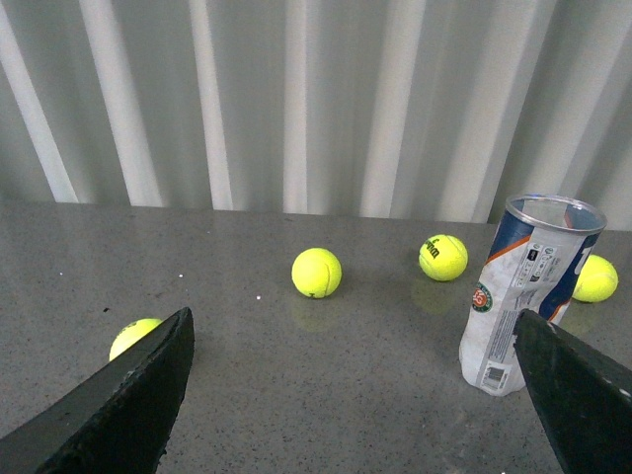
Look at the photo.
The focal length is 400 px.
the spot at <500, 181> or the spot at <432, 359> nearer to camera the spot at <432, 359>
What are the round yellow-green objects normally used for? Playing tennis
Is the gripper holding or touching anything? No, the gripper does not appear to be holding anything.
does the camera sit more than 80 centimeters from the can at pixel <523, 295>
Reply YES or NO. NO
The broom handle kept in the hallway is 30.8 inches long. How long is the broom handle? 30.8 inches
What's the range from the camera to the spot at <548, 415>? 8.8 centimeters
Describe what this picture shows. Several tennis balls and an open, clear-topped container with a white, blue and orange label sit on a dark surface in front of a pale curtain-like backdrop, with black gripper fingers at the lower edges.
